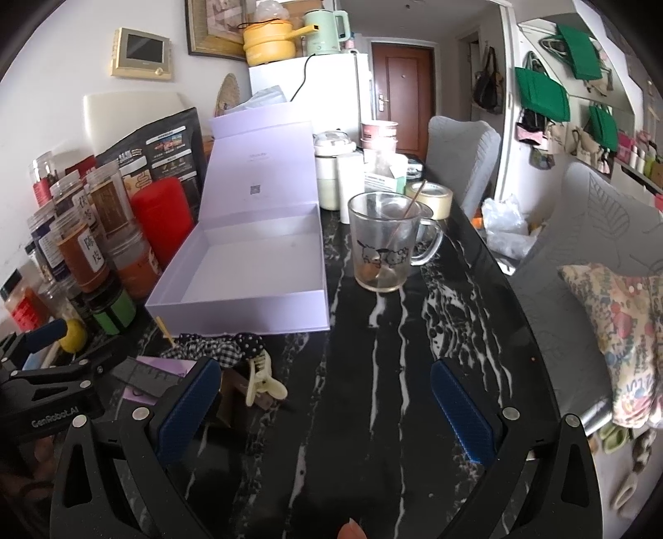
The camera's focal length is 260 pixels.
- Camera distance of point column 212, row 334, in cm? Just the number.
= 28.4
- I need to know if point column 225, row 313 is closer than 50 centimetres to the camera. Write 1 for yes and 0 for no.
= 1
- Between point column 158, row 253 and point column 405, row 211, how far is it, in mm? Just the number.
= 395
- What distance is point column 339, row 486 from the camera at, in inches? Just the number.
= 6.1
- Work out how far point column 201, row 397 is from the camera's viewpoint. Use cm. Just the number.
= 8.6
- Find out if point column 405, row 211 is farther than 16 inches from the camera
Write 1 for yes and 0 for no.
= 0
